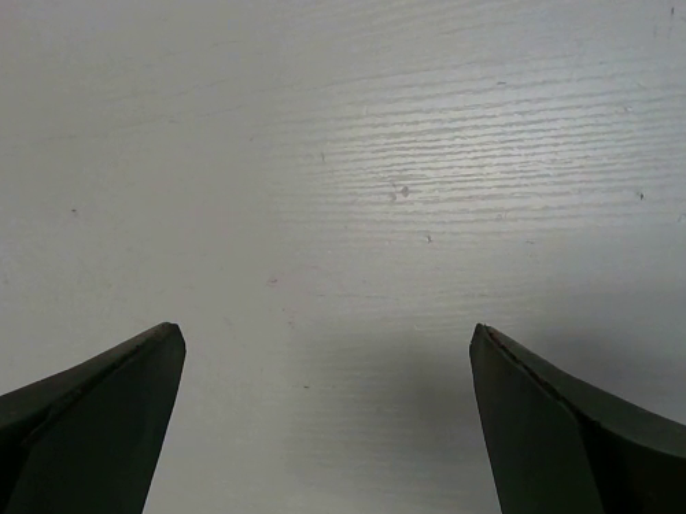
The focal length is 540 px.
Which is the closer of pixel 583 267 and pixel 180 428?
pixel 583 267

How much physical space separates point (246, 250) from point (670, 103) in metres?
0.18

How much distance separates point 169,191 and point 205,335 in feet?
0.25

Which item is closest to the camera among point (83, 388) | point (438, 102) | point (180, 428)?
point (83, 388)

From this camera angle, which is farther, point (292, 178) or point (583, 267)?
point (292, 178)

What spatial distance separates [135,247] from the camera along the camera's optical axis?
0.931 ft

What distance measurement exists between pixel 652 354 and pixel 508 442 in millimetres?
113

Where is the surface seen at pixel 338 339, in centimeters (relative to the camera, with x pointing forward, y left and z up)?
(24.4, 0.2, -3.8)

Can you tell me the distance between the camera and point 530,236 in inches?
8.33

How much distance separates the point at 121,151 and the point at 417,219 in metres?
0.16

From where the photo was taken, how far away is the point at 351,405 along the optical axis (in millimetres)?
244

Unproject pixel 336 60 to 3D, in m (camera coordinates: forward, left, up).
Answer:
(0.238, 0.003, 0.085)

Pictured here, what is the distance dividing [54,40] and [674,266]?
0.32 m

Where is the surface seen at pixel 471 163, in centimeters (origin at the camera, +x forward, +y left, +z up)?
(21.9, -5.2, 3.8)

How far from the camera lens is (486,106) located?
0.708ft

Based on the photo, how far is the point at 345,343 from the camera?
243 mm

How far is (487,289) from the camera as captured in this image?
21.9 cm

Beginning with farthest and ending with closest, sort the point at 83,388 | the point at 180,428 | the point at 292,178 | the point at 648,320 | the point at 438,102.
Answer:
the point at 180,428 → the point at 292,178 → the point at 438,102 → the point at 648,320 → the point at 83,388

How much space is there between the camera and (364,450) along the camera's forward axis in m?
0.24

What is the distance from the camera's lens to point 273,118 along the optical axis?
0.25m

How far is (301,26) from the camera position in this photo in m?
0.24

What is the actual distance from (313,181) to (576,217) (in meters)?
0.11
